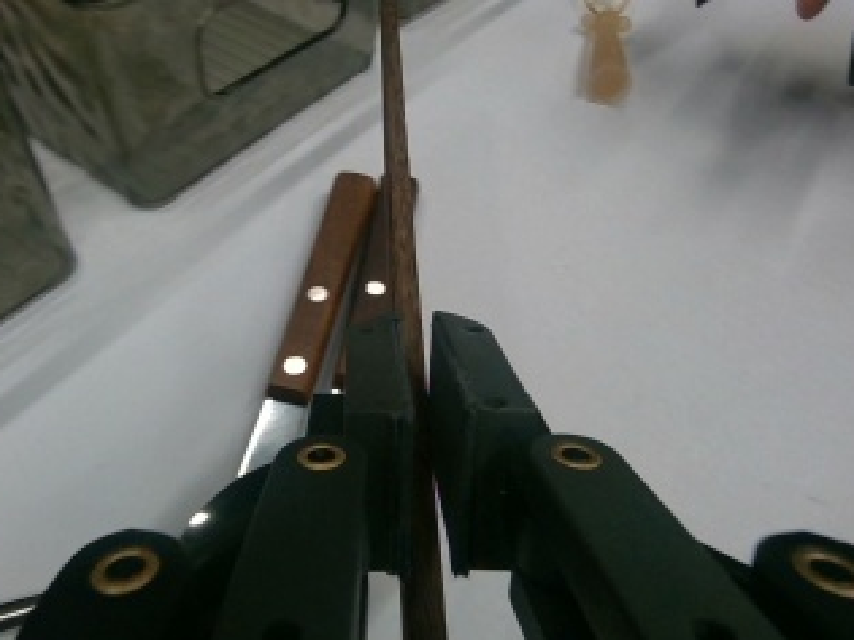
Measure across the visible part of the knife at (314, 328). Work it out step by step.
True span ≈ 1.4 cm
Edges: (291, 321), (332, 334)
Apparent span = sqrt((332 - 291)^2 + (334 - 321)^2) = 43 px
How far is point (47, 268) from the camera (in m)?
0.189
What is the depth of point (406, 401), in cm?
7.8
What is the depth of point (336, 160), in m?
0.249
